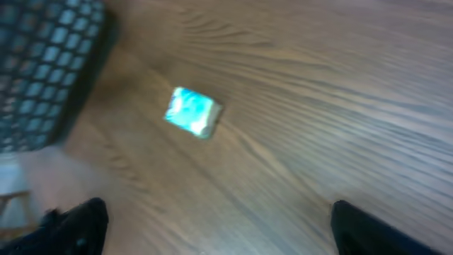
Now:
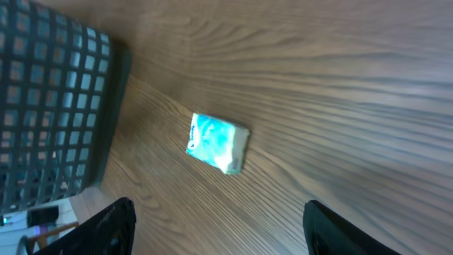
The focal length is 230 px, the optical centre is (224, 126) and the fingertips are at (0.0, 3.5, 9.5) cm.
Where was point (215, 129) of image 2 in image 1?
[195, 100]
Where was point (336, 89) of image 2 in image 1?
[290, 85]
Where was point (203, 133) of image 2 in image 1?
[184, 102]
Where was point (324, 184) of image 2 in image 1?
[274, 153]
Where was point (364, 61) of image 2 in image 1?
[311, 68]
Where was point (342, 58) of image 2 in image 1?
[298, 64]
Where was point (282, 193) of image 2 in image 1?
[240, 157]
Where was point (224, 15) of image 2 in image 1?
[216, 13]
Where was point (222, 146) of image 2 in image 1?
[199, 114]
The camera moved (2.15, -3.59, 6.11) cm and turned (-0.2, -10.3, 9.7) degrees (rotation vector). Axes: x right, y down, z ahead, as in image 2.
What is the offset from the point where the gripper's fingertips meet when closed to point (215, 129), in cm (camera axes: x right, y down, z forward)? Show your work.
Match in image 1: (195, 100)
Lens distortion: small
Without the rotation = (195, 100) rotated by (0.2, 10.3, -9.7) degrees = (232, 101)
Parallax in y = 101 - 129 = -28 px
Pixels from centre = 101 - 126 = -25 px
Depth = (focal length × move down - pixels from centre × move ahead) / parallax = (230 × (-3.59) - (-25) × 6.11) / (-28) = (-825.7 - (-152.75)) / (-28) = -672.95 / (-28) = 24.0 cm
Right of the camera = (x - centre x) × depth / focal length = (215 - 224) × 24.0 / 230 = -0.9 cm
Down from the camera = (y - centre y) × depth / focal length = (129 - 126) × 24.0 / 230 = 0.3 cm
From the fingertips = (right, down, depth) - fingertips = (-0.9, 0.3, 24.0) - (0.0, 3.5, 9.5) = (-0.9, -3.2, 14.5) cm
If I closed now, would that point be between the fingertips? no
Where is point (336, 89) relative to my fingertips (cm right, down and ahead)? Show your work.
Match in image 1: (290, 85)
Lens distortion: small
Without the rotation = (290, 85) rotated by (0.2, 10.3, -9.7) degrees = (329, 66)
Parallax in y = 66 - 89 = -23 px
Pixels from centre = 66 - 126 = -60 px
Depth = (focal length × move down - pixels from centre × move ahead) / parallax = (230 × (-3.59) - (-60) × 6.11) / (-23) = (-825.7 - (-366.6)) / (-23) = -459.1 / (-23) = 20.0 cm
Right of the camera = (x - centre x) × depth / focal length = (336 - 224) × 20.0 / 230 = 9.7 cm
Down from the camera = (y - centre y) × depth / focal length = (89 - 126) × 20.0 / 230 = -3.2 cm
From the fingertips = (right, down, depth) - fingertips = (9.7, -3.2, 20.0) - (0.0, 3.5, 9.5) = (9.7, -6.7, 10.5) cm
If I closed now, would that point be between the fingertips? no
